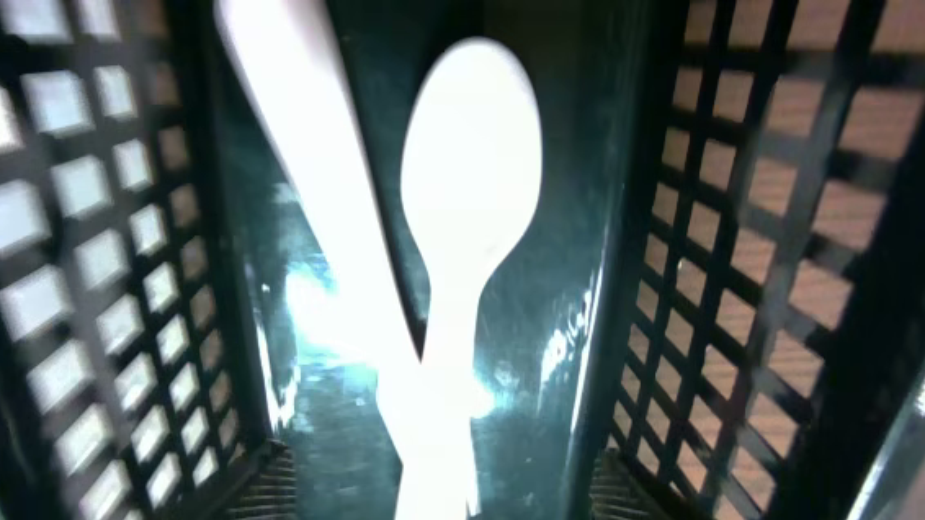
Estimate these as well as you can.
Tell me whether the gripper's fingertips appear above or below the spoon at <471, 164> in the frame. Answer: Below
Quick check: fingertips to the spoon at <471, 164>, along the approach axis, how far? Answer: 0.046 meters
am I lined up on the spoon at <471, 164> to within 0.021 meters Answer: No
